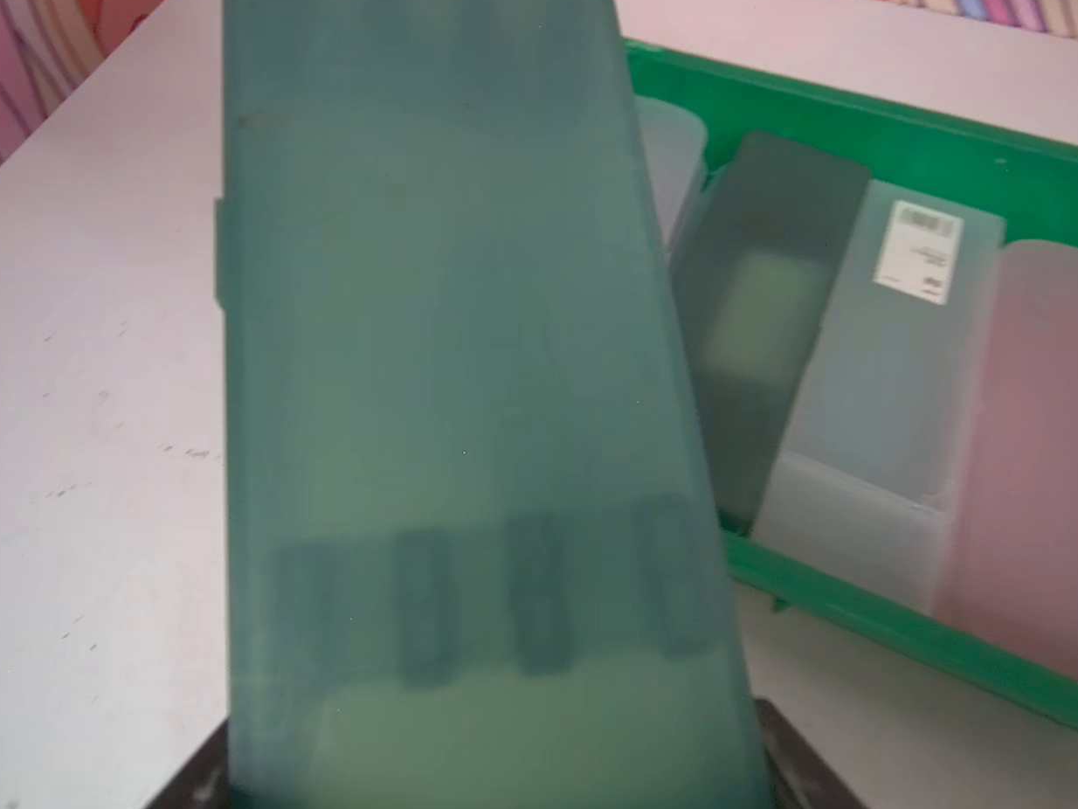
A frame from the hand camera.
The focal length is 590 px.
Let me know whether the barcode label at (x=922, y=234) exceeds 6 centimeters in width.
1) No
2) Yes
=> 1)
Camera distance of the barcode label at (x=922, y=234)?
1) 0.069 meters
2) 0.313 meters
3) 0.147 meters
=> 2)
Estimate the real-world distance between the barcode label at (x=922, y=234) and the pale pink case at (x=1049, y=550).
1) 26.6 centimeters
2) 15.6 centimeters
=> 2)
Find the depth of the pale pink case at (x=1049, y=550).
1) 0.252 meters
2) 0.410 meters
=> 1)
